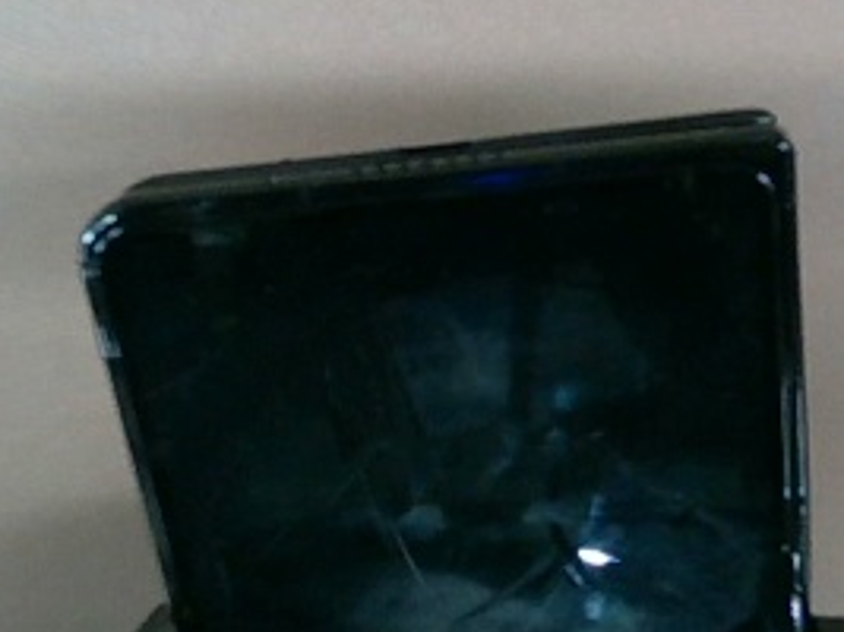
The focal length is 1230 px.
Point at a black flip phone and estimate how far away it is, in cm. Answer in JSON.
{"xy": [463, 402], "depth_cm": 12.5}
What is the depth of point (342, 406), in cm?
12.6
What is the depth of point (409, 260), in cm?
12.1
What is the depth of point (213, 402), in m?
0.127
